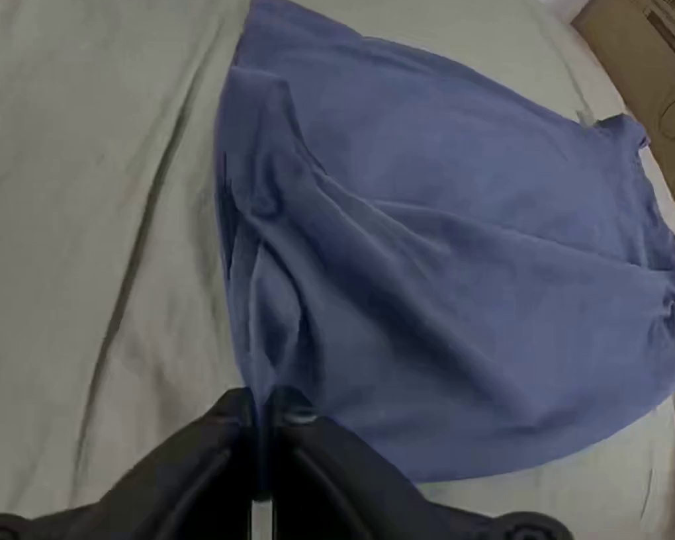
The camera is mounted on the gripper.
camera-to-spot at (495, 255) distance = 26 cm
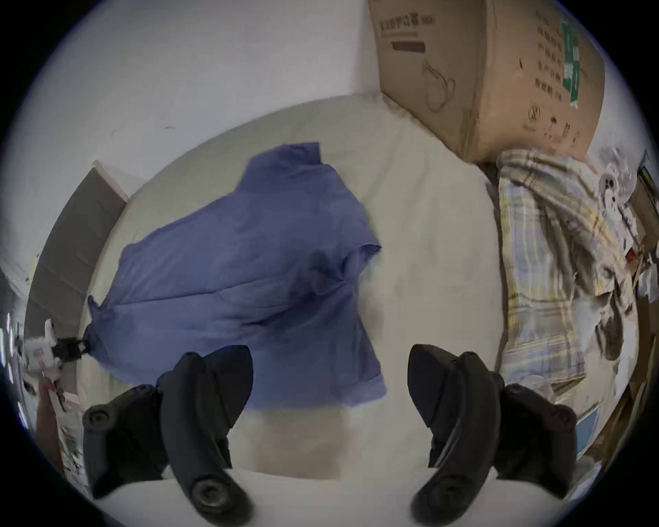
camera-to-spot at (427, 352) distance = 8 cm
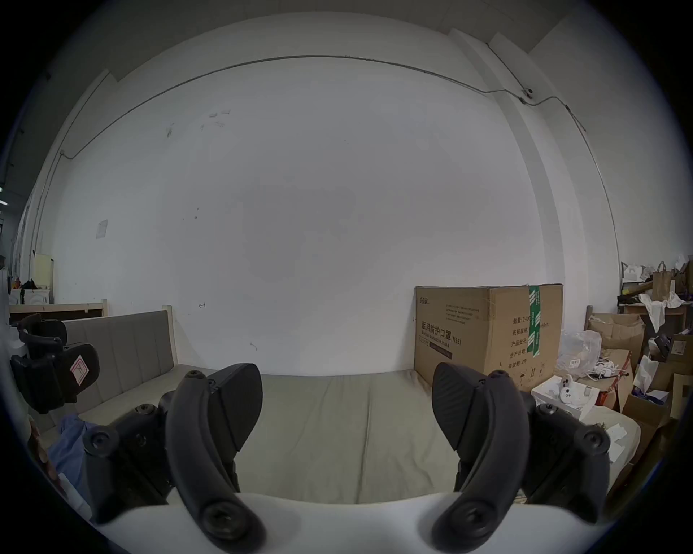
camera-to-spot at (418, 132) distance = 119 cm
